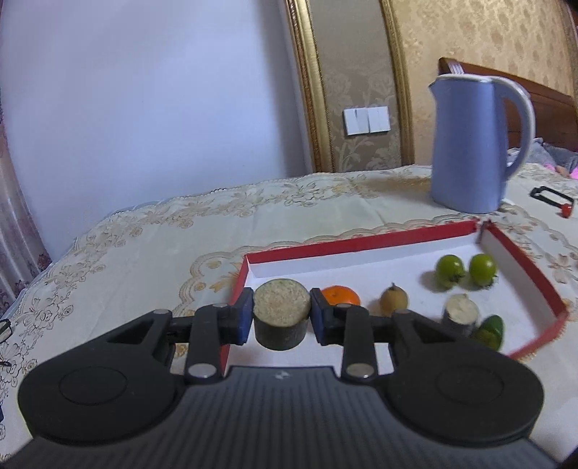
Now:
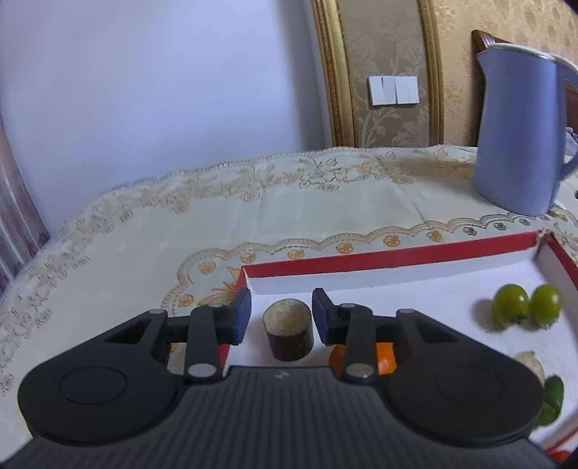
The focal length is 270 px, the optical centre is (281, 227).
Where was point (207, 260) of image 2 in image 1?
[213, 260]
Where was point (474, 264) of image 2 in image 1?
[422, 247]
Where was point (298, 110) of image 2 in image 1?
[281, 143]
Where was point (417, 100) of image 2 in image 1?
[388, 128]
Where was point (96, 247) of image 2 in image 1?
[111, 257]
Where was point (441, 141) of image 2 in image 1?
[412, 163]
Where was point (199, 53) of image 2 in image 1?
[193, 91]
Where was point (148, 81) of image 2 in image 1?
[148, 115]
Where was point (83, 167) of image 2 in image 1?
[85, 192]
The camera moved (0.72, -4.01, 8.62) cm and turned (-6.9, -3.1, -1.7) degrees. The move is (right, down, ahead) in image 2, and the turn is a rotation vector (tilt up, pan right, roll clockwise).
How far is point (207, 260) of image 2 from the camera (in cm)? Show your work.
In image 1: (213, 260)
Lens distortion: small
Corrected for the turn = (213, 260) rotated by (6.9, 3.1, 1.7) degrees = (228, 225)
Disparity in y = 225 − 260 = -35 px
Pixels from centre = 225 − 227 = -2 px
Depth = (focal length × move down − pixels from centre × move ahead) / disparity = (270 × (-4.01) − (-2) × 8.62) / (-35) = (-1082.7 − (-17.24)) / (-35) = -1065.46 / (-35) = 30.4 cm
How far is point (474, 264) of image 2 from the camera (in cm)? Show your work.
In image 1: (422, 247)
Lens distortion: too large to triangulate
Depth ≈ 20.3 cm
